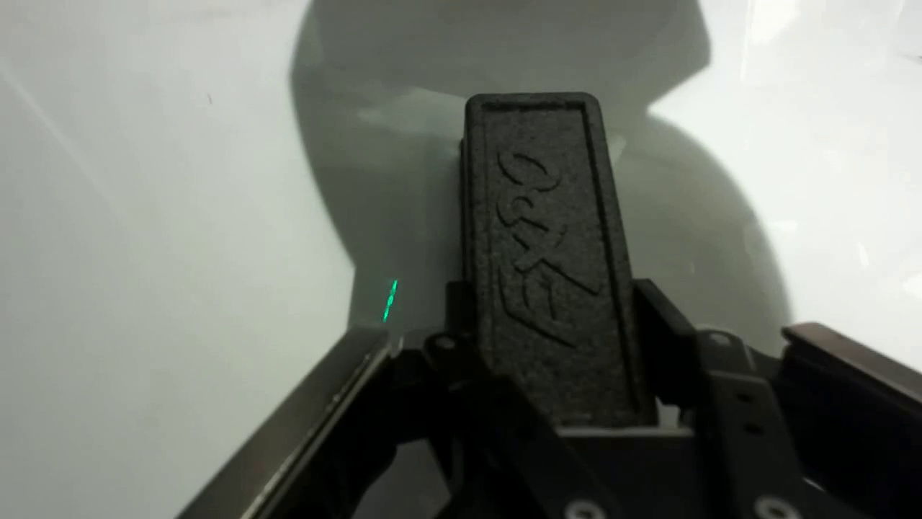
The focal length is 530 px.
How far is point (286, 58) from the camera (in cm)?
24.7
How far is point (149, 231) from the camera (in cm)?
20.7
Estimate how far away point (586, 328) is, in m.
0.145
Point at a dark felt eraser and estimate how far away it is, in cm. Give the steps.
Pixel: (551, 238)
Endpoints: (463, 277), (626, 248)
Span in pixels = sqrt((626 - 463)**2 + (277 - 248)**2) = 166 px
Actual span ~ 4.9 cm
Distance = focal length * actual span / span in pixels = 530 * 4.9 / 166 = 15.6 cm
